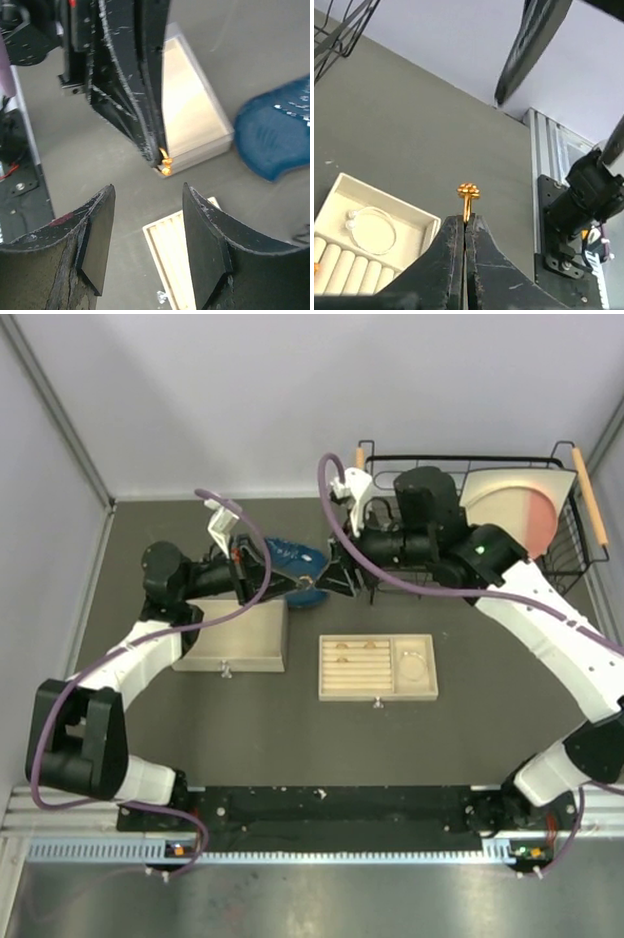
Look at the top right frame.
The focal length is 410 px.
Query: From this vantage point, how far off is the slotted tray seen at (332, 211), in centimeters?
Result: 45.5 cm
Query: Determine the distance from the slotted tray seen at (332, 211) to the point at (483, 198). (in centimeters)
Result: 23.8 cm
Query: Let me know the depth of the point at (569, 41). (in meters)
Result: 0.796 m
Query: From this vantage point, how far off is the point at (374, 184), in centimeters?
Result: 52.3 cm
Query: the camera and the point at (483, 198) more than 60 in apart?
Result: nope
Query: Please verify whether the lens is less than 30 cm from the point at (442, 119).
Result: nope
